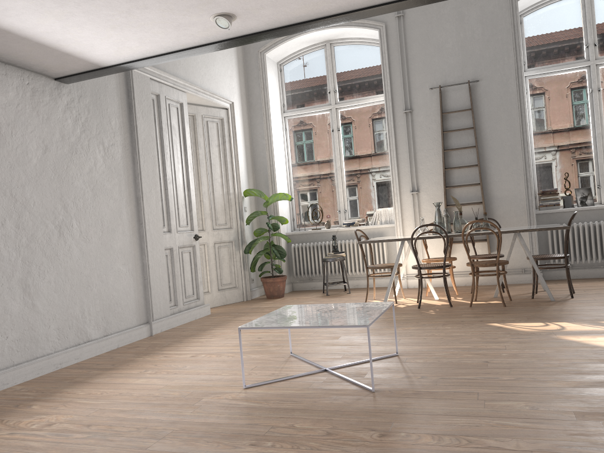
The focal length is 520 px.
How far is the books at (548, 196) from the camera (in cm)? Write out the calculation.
Edge pixels: (539, 197), (558, 195)
Actual size ~ 26.0 cm
Size in the image = sqrt((558 - 539)**2 + (197 - 195)**2) = 19 px
Depth = focal length * actual size / size in the image = 520 * 26.0 / 19 = 711.6 cm
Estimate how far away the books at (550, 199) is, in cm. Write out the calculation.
Edge pixels: (540, 198), (560, 199)
Actual size ~ 27.4 cm
Size in the image = sqrt((560 - 540)**2 + (199 - 198)**2) = 20 px
Depth = focal length * actual size / size in the image = 520 * 27.4 / 20 = 712.4 cm
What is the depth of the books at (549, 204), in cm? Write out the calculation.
Edge pixels: (539, 205), (560, 204)
Actual size ~ 28.9 cm
Size in the image = sqrt((560 - 539)**2 + (205 - 204)**2) = 21 px
Depth = focal length * actual size / size in the image = 520 * 28.9 / 21 = 715.6 cm
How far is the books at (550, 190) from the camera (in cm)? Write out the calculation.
Edge pixels: (540, 190), (558, 190)
Actual size ~ 24.0 cm
Size in the image = 558 - 540 = 18 px
Depth = focal length * actual size / size in the image = 520 * 24.0 / 18 = 693.3 cm
